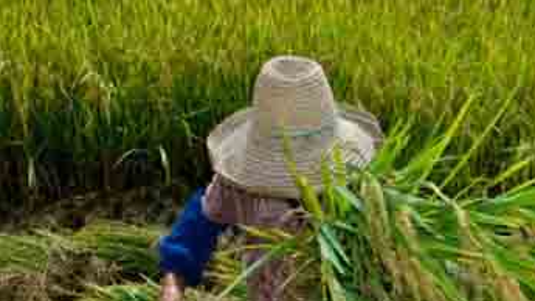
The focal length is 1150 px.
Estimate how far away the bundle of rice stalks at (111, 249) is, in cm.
259.6
